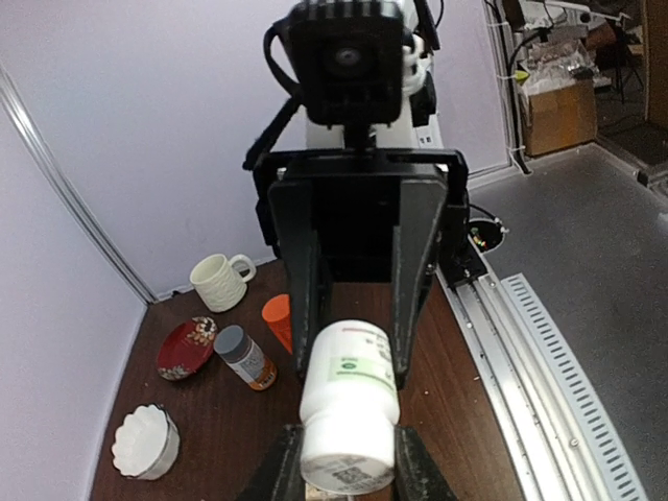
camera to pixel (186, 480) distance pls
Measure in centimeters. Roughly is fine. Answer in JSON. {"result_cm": 43}
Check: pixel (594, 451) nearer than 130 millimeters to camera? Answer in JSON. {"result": false}
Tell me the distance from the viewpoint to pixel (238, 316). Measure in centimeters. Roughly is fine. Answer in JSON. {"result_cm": 68}
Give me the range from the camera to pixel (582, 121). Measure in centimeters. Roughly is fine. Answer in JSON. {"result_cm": 67}
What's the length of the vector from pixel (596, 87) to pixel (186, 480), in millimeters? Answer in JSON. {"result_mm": 1468}
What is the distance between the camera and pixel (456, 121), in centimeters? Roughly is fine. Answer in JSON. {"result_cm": 69}
